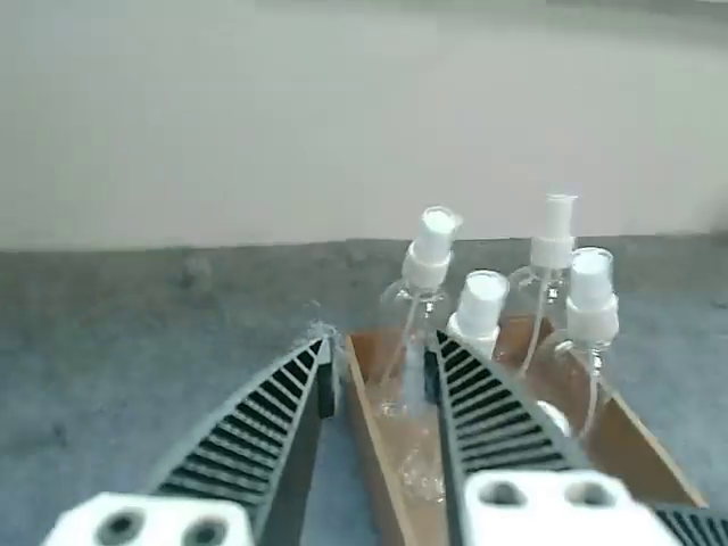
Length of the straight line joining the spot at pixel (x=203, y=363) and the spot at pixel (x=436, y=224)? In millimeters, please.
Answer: Just about 194 millimeters.
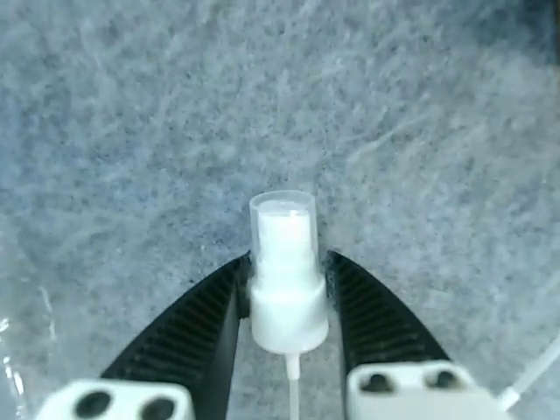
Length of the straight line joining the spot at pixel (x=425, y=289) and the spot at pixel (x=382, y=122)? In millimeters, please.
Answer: Just about 55 millimeters.
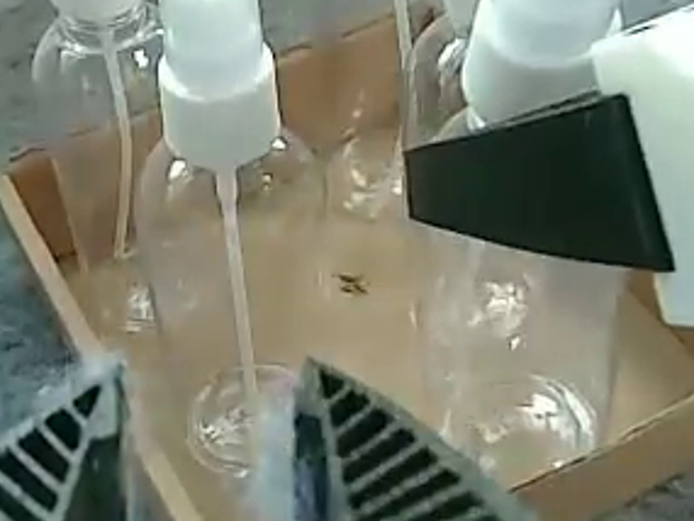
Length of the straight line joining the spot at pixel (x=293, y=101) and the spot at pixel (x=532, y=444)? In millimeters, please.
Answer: Just about 138 millimeters.
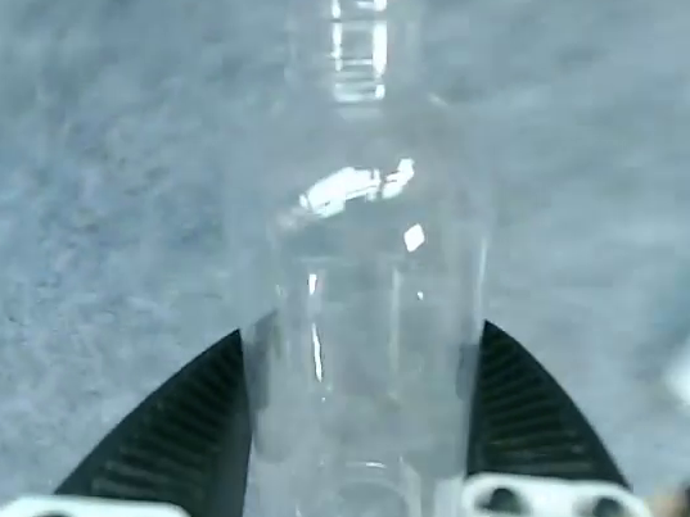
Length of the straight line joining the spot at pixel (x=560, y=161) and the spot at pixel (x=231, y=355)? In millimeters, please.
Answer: Just about 91 millimeters.
